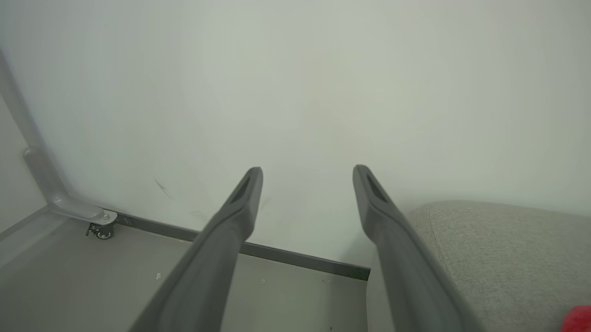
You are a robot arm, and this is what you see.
### How far from the camera would you say the dark baseboard near 295,257 is? Use a full sentence.
Relative to the camera, the dark baseboard near 295,257 sits at a depth of 58.3cm.

### How far does the camera sit from the metal leg near 102,229? Use a full sentence.
Measured from the camera, the metal leg near 102,229 is 60.0cm away.

### Could you estimate how far the pale wall near 295,69 is from the camera? Use a full sentence.
The pale wall near 295,69 is at a depth of 35.0cm.

### Quick check: how far is the metal leg near 102,229 from the pale wall near 295,69? Use a full sentence.
Taking depth into account, the metal leg near 102,229 and the pale wall near 295,69 are 66.0cm apart.

